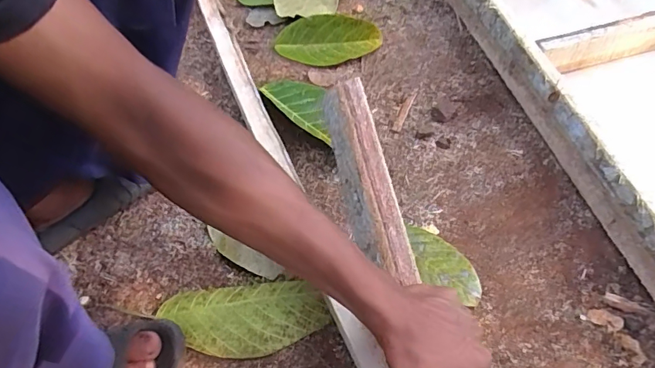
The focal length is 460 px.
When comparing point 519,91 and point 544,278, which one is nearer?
point 544,278

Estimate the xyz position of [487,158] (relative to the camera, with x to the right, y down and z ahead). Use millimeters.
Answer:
(224, -35, 640)

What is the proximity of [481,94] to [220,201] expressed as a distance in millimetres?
509

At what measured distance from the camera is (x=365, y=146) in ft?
1.711

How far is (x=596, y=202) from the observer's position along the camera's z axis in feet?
1.842

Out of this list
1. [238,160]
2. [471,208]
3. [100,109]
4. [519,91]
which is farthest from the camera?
[519,91]

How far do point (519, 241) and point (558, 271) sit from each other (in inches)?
2.22

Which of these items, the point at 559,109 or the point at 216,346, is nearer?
the point at 216,346

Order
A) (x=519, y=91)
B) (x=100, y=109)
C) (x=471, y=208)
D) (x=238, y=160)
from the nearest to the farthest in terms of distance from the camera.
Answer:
(x=100, y=109), (x=238, y=160), (x=471, y=208), (x=519, y=91)

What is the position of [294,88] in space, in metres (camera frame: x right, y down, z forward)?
(-0.054, -0.151, 0.736)

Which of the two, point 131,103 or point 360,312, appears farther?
point 360,312

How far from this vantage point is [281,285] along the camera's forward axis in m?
0.545

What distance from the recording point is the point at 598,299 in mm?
524

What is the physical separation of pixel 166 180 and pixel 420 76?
0.510 m

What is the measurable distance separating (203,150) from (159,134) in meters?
0.032

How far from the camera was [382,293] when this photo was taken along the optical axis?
35.6 cm

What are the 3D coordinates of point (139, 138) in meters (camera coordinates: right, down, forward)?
(-0.131, -0.032, 0.320)

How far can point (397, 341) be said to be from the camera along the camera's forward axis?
34.9cm

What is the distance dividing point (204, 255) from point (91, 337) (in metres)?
0.250

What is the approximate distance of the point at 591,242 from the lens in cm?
55.2

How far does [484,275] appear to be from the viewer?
540mm

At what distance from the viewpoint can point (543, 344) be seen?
1.601 feet

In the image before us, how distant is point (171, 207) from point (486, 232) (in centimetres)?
42.1
